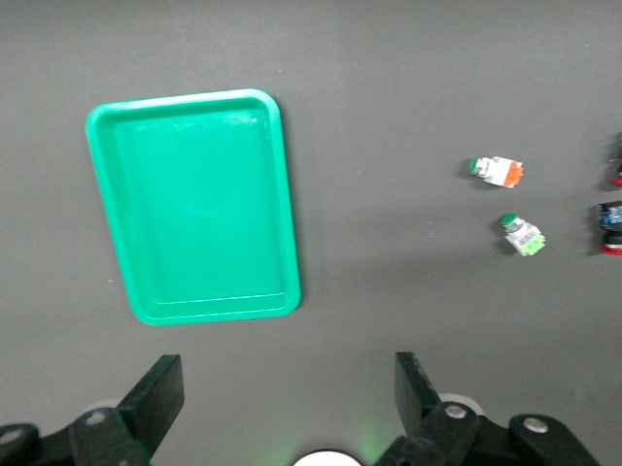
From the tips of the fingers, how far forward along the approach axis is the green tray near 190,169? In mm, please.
393
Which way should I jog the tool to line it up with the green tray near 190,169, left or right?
left
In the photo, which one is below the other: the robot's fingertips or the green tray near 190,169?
the robot's fingertips
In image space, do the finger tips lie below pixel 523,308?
yes
